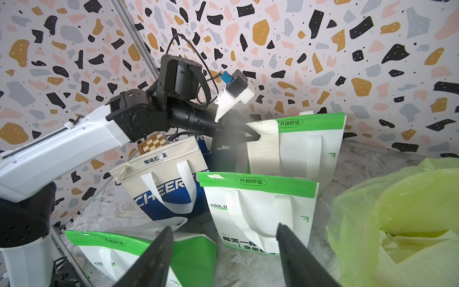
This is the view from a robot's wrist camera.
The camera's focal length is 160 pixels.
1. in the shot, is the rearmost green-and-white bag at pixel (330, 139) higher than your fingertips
yes
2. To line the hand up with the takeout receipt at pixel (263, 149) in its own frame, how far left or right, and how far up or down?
right by 8.4 centimetres and down by 9.4 centimetres
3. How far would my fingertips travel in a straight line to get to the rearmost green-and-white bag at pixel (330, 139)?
34.4 centimetres
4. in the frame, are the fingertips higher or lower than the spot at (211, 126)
lower
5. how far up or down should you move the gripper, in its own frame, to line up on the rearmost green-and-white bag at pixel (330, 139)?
down by 6.3 centimetres
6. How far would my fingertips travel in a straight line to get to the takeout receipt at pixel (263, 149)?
29.8 centimetres
